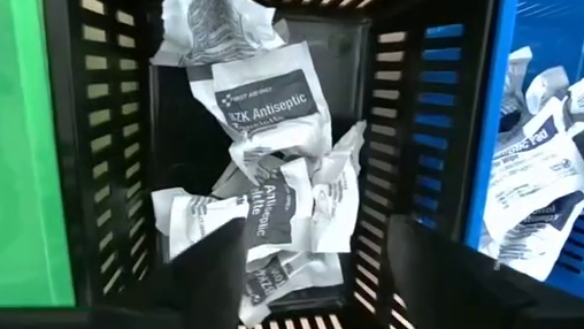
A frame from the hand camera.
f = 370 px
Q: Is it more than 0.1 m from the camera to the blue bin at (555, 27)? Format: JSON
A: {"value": true}
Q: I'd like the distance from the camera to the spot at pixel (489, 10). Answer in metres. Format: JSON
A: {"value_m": 0.103}
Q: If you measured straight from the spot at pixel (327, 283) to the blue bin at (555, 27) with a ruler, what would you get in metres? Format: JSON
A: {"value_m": 0.150}
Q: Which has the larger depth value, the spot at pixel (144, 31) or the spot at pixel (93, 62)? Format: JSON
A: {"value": "spot at pixel (144, 31)"}
